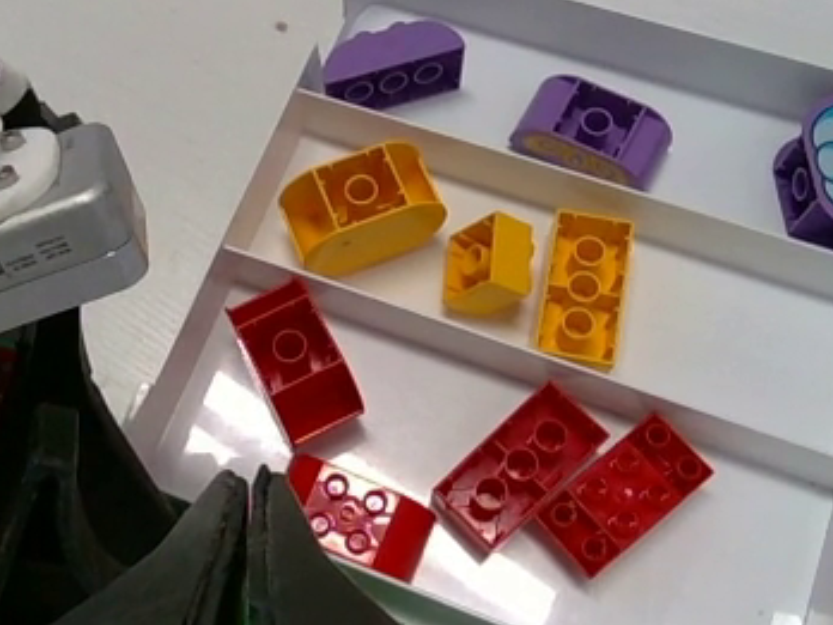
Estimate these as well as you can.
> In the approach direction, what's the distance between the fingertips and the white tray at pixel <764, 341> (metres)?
Looks like 0.178 m.
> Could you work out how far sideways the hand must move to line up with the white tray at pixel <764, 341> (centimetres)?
20.0 cm to the right.
